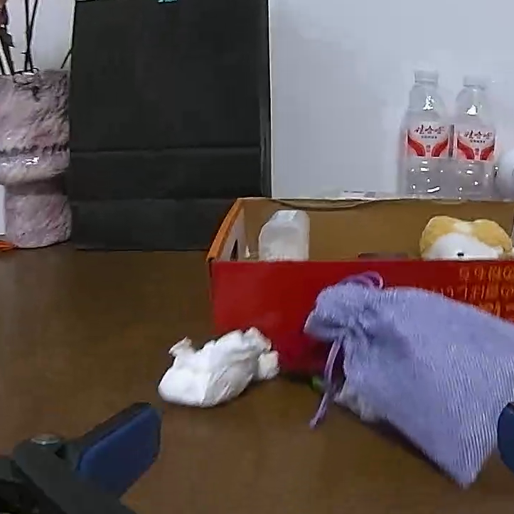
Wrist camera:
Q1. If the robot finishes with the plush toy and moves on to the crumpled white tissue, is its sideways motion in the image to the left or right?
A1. left

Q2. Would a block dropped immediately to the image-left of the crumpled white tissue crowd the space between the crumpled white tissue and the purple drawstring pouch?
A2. no

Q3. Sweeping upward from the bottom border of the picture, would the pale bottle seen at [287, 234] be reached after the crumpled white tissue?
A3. yes

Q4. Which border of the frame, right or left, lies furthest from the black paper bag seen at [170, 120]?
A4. right

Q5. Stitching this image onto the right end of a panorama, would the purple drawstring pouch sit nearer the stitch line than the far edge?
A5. no

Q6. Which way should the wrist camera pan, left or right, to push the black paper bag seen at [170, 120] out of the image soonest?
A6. right

